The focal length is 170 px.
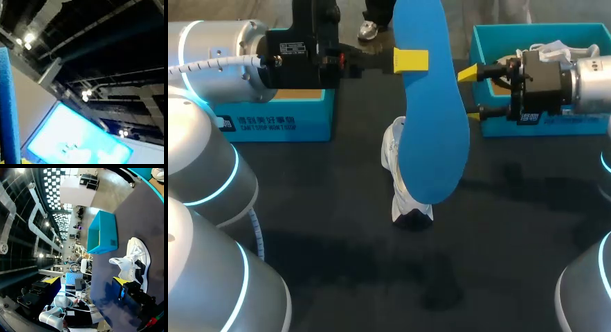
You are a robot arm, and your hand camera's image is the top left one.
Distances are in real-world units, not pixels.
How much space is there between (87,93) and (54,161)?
6917 millimetres

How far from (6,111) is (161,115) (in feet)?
26.433

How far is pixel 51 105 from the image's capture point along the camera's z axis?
6.956ft

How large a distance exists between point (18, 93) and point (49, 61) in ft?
20.628

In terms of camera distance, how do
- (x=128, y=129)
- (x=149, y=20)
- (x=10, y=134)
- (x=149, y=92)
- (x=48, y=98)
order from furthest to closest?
(x=128, y=129) → (x=149, y=92) → (x=149, y=20) → (x=48, y=98) → (x=10, y=134)

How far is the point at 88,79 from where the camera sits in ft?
25.604

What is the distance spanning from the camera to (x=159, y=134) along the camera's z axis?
317.07 inches

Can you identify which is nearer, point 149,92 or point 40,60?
point 149,92

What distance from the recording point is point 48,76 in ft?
24.471

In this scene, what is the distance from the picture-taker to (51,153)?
1.733m

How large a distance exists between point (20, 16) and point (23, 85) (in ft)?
17.840

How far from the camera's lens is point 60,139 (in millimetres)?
1801

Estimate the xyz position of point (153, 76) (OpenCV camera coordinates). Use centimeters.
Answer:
(260.1, -21.8, 589.4)

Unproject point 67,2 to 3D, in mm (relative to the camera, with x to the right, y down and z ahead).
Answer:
(-293, -2494, 5147)

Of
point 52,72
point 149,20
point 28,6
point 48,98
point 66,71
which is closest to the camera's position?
point 48,98

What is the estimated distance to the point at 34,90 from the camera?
208.3 centimetres

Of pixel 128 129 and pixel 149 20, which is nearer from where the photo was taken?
pixel 149 20

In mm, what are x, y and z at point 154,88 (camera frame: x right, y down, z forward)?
(2829, 208, 6241)

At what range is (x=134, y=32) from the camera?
472.7cm

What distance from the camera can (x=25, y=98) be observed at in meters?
2.011

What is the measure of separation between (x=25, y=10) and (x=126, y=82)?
478.1 cm

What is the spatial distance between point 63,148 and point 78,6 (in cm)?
459.3
